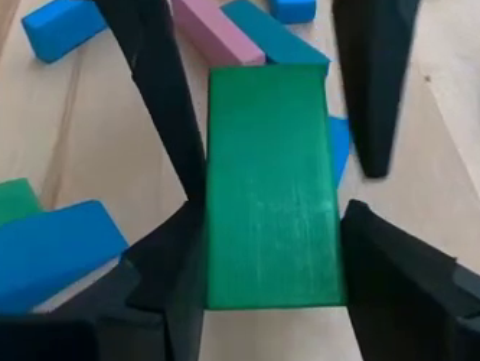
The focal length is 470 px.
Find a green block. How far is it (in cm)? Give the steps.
Pixel: (273, 214)
Opposite edges: (208, 188), (335, 184)
Size in pixels = √((335 - 208)² + (188 - 184)²) = 127 px
True size ≈ 2.8 cm
Distance = focal length × true size / size in pixels = 470 × 2.8 / 127 = 10.4 cm
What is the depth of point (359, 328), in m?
0.09
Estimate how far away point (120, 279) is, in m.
0.07
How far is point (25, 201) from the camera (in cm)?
20.1
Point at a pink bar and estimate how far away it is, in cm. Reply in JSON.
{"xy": [225, 45], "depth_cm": 23.4}
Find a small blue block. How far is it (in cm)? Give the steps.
Pixel: (68, 20)
Opposite edges: (50, 3), (75, 47)
Size in pixels = √((75 - 50)² + (47 - 3)²) = 51 px
True size ≈ 2.7 cm
Distance = focal length × true size / size in pixels = 470 × 2.7 / 51 = 24.9 cm
